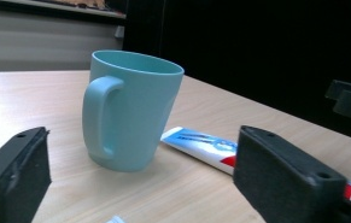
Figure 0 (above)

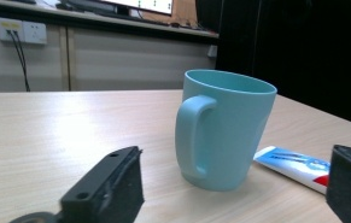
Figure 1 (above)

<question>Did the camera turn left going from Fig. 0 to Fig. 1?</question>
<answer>Yes.</answer>
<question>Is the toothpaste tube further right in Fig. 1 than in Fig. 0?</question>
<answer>Yes.</answer>
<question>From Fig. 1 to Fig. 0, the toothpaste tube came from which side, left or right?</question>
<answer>Right.</answer>
